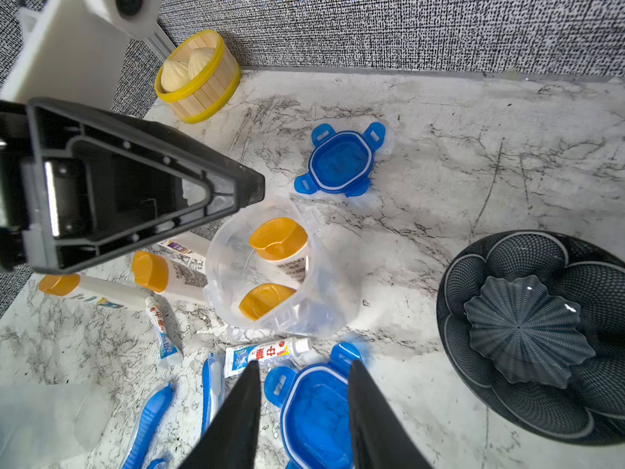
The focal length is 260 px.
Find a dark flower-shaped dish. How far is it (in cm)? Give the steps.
Pixel: (555, 332)
Edges: (496, 367), (558, 296)
Size in pixels = √((558 − 496)² + (367 − 296)²) = 94 px
Physical size ≈ 6.7 cm
Depth = focal length × physical size ÷ size in pixels = 260 × 6.7 ÷ 94 = 18.5 cm
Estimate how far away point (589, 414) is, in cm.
15.0
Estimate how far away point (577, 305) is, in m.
0.183
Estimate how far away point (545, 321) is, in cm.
19.4
